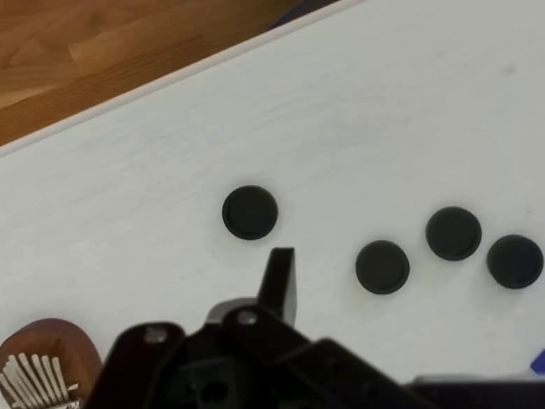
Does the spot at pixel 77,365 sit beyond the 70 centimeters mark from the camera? No.
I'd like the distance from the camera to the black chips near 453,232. The distance between the lens and the black chips near 453,232 is 27.8 centimeters.
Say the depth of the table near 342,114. Relative to the camera, the table near 342,114 sits at a depth of 28.2 centimeters.
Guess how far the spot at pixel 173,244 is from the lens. The depth of the spot at pixel 173,244 is 30.6 centimeters.
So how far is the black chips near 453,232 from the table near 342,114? The distance from the black chips near 453,232 to the table near 342,114 is 9.1 centimeters.
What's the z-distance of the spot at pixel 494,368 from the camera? The photo places the spot at pixel 494,368 at a depth of 29.4 centimeters.
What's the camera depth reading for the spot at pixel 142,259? The spot at pixel 142,259 lies at roughly 31.0 centimeters from the camera.
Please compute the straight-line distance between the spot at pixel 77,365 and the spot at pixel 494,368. The distance of the spot at pixel 77,365 from the spot at pixel 494,368 is about 24.2 centimeters.
